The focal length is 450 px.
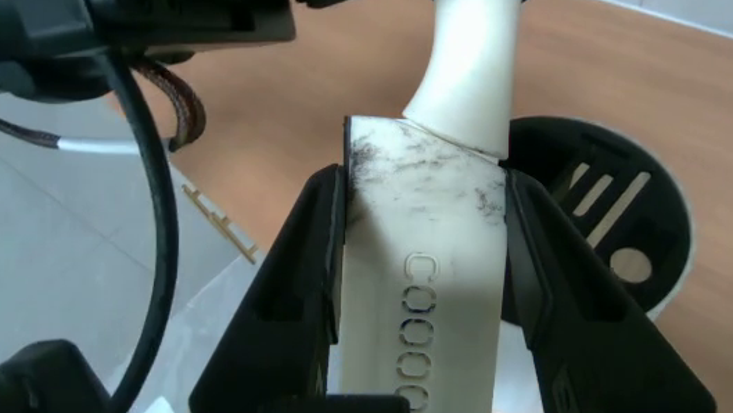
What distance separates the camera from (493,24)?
0.140 meters

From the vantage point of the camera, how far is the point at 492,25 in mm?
140

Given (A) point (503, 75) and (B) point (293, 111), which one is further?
(B) point (293, 111)

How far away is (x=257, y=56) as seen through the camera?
2.405 ft

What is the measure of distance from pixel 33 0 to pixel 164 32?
28mm

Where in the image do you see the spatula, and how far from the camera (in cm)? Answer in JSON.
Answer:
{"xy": [475, 42], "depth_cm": 14.0}

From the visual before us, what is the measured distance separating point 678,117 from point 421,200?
19.32 inches

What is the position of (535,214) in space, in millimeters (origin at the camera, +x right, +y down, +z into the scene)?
(45, 2, 118)

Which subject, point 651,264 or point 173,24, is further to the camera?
point 651,264

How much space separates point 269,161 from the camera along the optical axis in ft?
1.916

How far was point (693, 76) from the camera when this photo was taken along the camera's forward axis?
51.7 cm

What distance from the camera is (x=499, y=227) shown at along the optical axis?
0.466 feet

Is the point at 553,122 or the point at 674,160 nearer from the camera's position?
the point at 553,122

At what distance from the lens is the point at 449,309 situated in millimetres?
142

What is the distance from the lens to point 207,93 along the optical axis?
695 millimetres

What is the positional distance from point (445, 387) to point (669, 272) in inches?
5.66

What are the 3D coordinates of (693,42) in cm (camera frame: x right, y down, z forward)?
(42.0, -21.1, 55.0)

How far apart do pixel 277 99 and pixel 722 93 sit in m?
0.563
